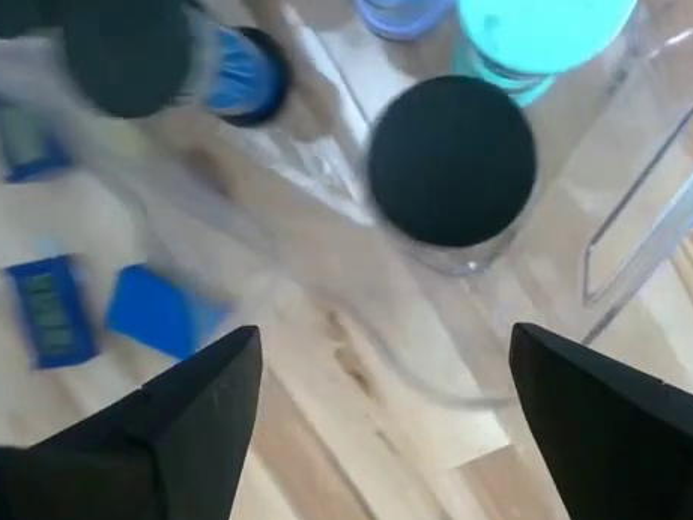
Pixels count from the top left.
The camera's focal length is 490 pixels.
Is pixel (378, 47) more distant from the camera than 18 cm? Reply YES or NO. YES.
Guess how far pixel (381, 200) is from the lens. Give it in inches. 5.3 in.
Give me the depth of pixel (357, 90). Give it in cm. 23.0 cm.
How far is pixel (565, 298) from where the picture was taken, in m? 0.227 m.
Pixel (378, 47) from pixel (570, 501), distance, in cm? 20.0 cm.
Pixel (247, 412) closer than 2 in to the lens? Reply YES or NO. NO.
